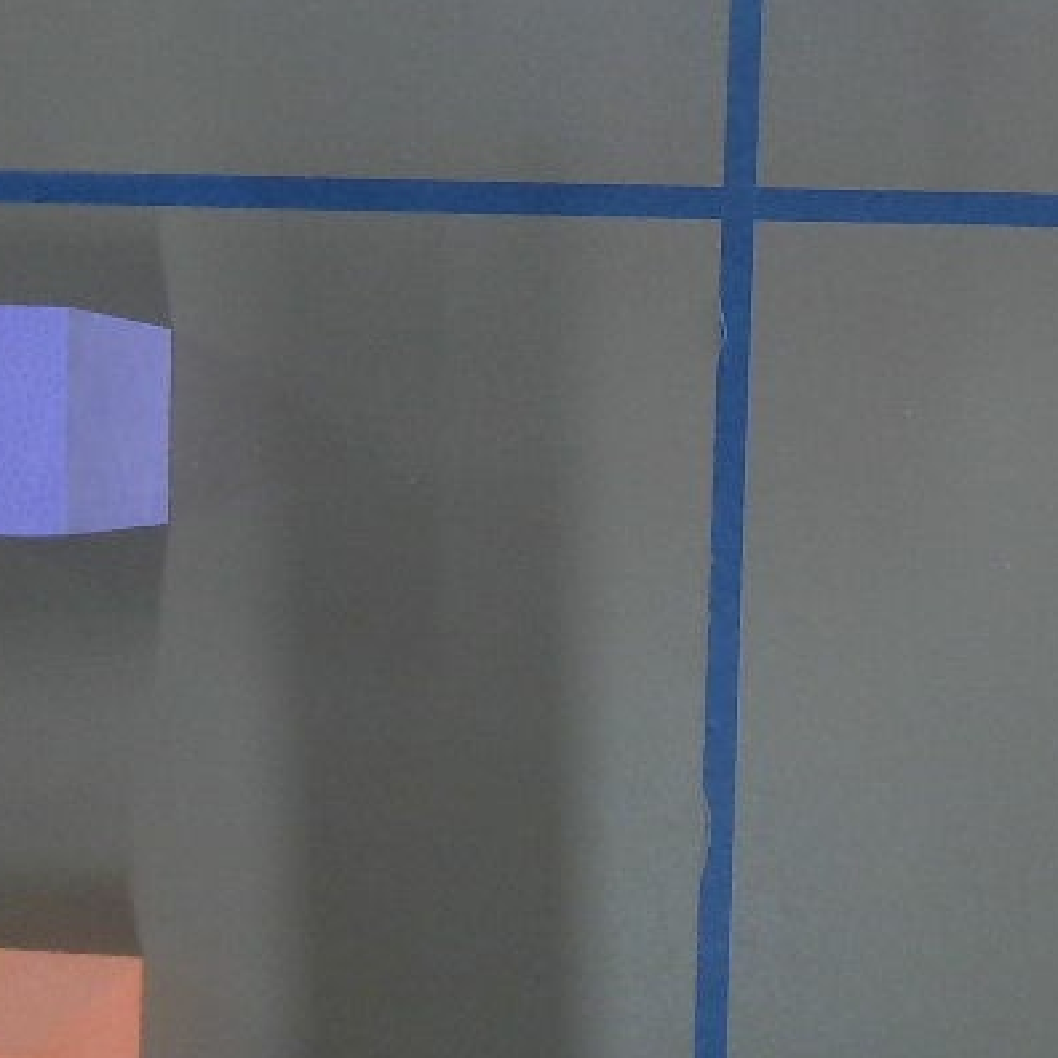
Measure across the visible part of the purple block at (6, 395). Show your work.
Physical size ~ 6.0 cm
Edge pixels: (6, 305), (6, 535)
Size in pixels = 535 - 305 = 230 px
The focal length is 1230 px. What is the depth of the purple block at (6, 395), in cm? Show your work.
Depth = focal length * physical size / size in pixels = 1230 * 6.0 / 230 = 32.1 cm
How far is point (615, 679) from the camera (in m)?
0.381
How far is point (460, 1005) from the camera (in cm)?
38.4
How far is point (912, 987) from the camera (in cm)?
38.0
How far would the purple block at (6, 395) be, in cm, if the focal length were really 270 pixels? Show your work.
Depth = focal length * physical size / size in pixels = 270 * 6.0 / 230 = 7.0 cm
